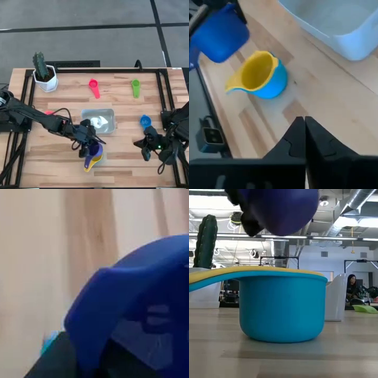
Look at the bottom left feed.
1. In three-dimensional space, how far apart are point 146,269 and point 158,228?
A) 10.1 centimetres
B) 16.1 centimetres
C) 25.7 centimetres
C)
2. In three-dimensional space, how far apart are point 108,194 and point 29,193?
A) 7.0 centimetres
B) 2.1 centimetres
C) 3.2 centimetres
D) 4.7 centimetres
A)
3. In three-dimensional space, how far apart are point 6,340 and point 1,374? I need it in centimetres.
2.3 centimetres
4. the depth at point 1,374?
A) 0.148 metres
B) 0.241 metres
B)
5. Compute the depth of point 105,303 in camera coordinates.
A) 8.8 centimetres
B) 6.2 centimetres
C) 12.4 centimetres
A)
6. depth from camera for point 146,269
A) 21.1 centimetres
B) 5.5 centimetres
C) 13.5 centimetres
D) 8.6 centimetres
D)
